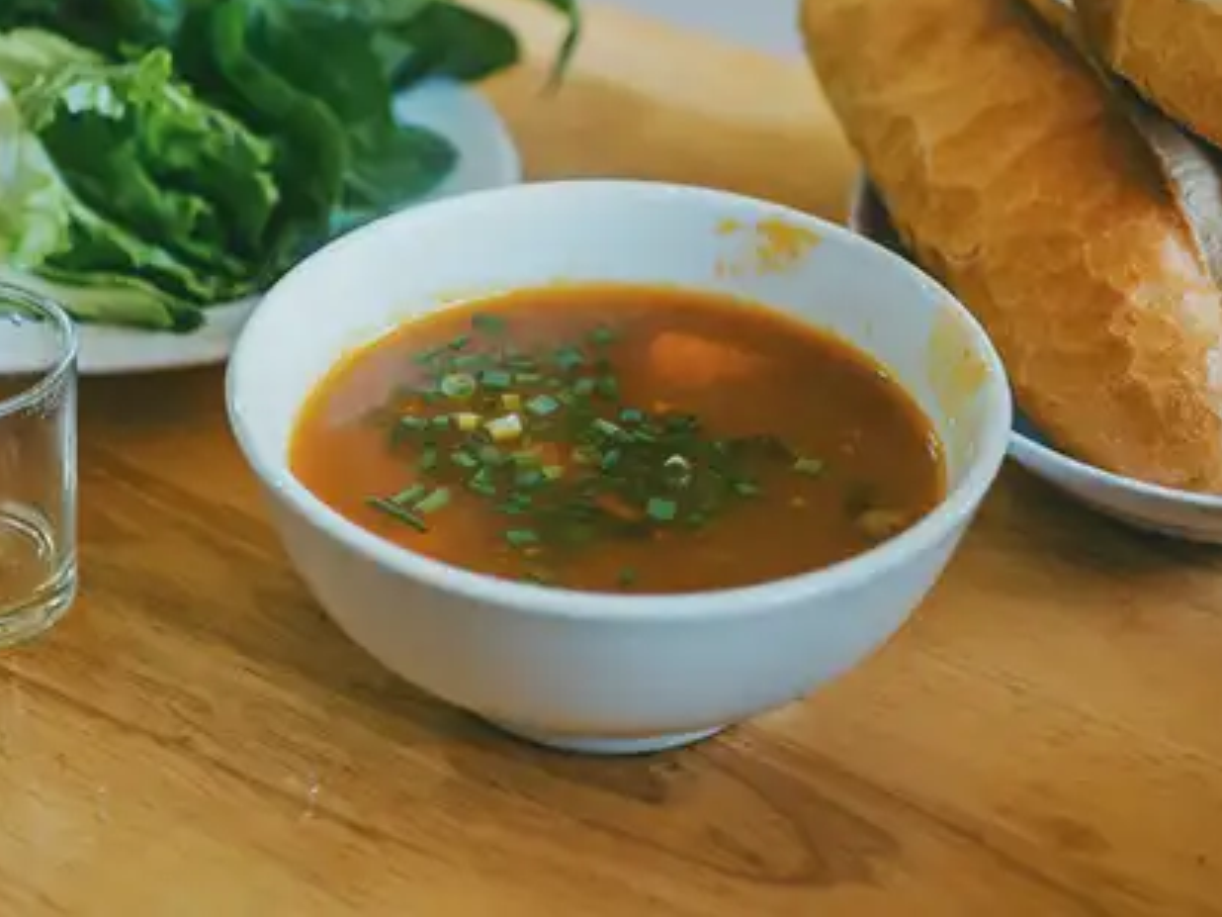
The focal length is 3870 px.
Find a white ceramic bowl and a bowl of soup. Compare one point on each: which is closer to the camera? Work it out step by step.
White ceramic bowl: at (612, 633), depth ≈ 74.9 cm
Bowl of soup: at (618, 449), depth ≈ 83.8 cm
Depths: 74.9 < 83.8
Closer: white ceramic bowl
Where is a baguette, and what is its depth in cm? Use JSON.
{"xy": [1063, 218], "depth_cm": 87.7}
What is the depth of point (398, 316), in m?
0.870
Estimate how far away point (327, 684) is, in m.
0.832
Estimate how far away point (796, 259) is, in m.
0.875
